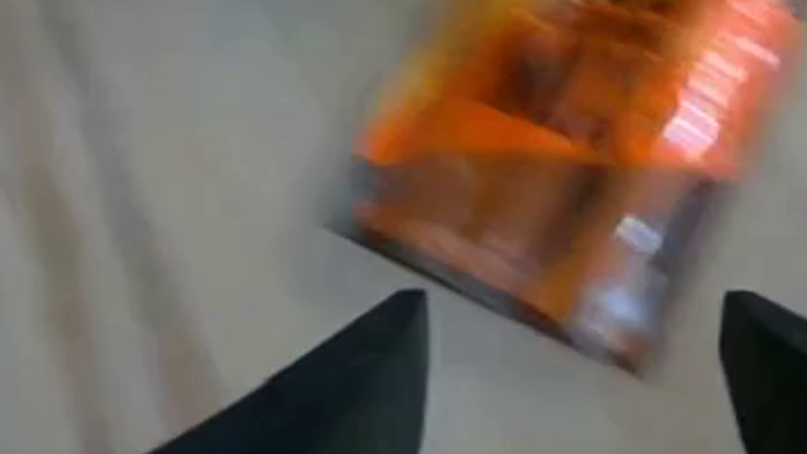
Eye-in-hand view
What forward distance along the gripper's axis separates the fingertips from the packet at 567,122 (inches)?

1.9

